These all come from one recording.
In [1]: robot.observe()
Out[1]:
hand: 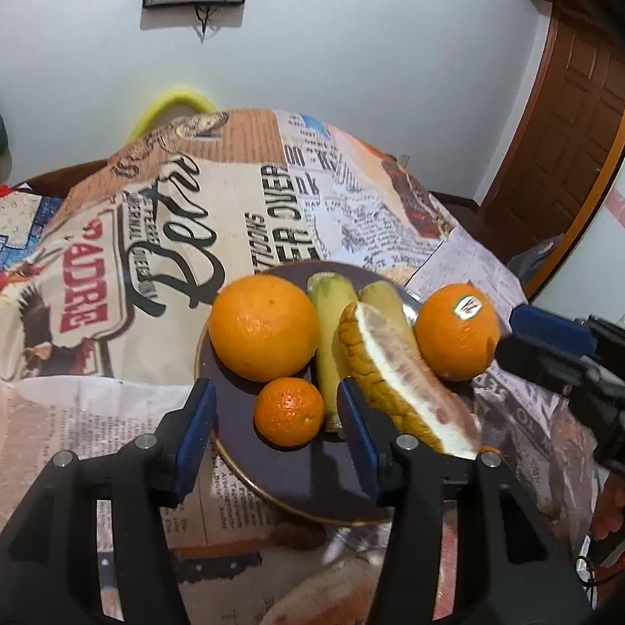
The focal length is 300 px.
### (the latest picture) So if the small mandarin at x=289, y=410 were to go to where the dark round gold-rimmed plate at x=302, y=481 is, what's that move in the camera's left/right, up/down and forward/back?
right 0.3 inches; down 1.6 inches; back 0.1 inches

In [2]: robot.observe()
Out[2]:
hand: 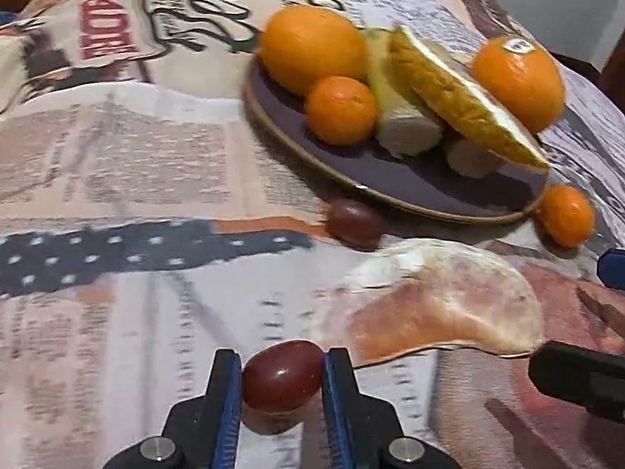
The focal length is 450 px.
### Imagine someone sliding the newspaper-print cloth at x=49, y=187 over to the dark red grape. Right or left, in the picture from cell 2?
right

